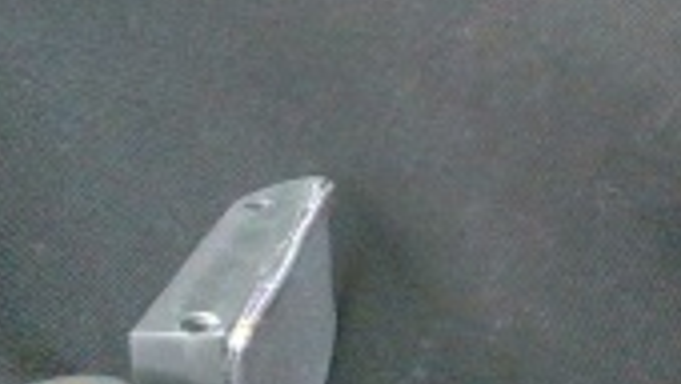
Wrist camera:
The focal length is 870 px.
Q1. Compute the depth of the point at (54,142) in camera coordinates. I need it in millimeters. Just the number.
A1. 154

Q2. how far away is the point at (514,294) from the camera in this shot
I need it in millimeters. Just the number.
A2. 124

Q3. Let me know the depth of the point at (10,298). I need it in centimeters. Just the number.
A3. 13.8

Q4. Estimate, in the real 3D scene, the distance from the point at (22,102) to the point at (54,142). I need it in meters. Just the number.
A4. 0.011

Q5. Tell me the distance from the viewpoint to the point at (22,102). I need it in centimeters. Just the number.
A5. 15.9

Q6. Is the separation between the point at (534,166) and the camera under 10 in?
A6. Yes

